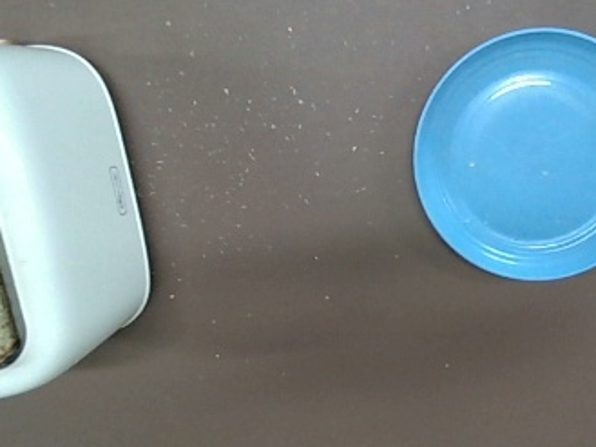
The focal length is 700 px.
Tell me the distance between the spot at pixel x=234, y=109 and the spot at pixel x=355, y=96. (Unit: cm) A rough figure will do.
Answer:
10 cm
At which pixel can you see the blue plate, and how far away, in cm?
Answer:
x=538, y=154, 54 cm
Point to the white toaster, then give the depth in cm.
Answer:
x=62, y=192, 48 cm
